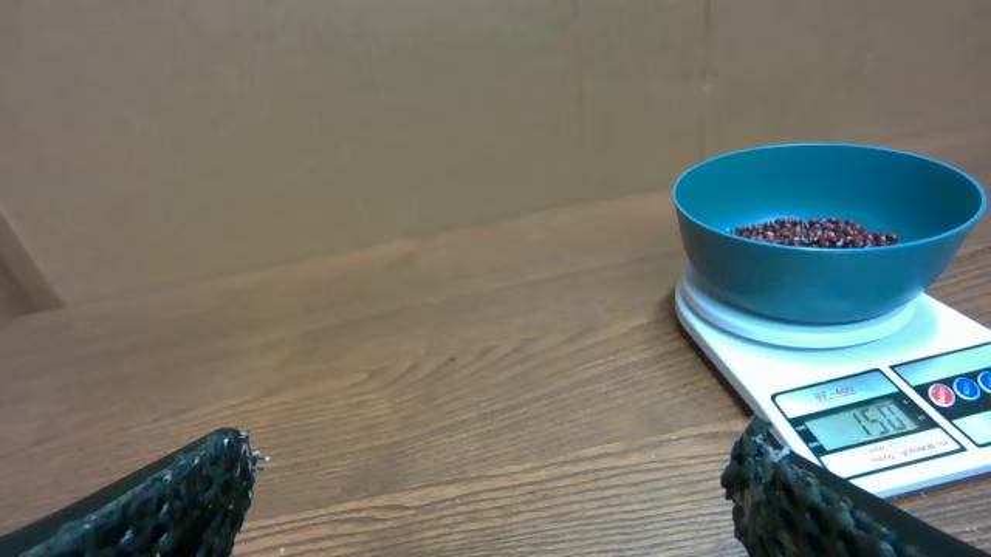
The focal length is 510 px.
right of the claw: the bowl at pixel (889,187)? (yes/no) yes
Give me the side offset to the white scale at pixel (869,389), measured from the fingertips. I need it in millimeters. Number only. Use signs: + is right. 208
Would the gripper still be short of the white scale after advancing 400 mm in the direction it points? (yes/no) no
In the direction the gripper is pointing, how far off is the bowl? I need it in millimeters. Number only. 269
